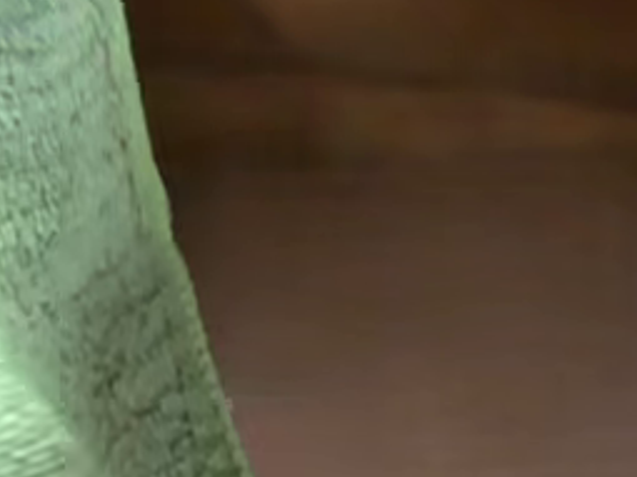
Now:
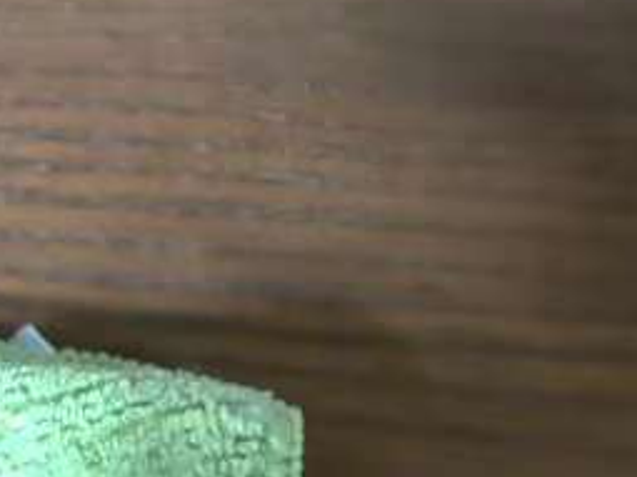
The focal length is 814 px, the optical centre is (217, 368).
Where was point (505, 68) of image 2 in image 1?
out of view
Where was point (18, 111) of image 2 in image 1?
out of view
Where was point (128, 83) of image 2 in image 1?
out of view
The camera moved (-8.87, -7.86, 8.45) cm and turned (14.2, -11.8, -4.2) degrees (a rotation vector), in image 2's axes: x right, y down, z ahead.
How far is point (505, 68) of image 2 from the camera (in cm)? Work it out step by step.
Match in image 1: out of view, so can't triangulate
Depth by eye ≈ 14.4 cm
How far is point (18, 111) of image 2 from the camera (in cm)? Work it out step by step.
Match in image 1: out of view, so can't triangulate
Depth by eye ≈ 15.1 cm
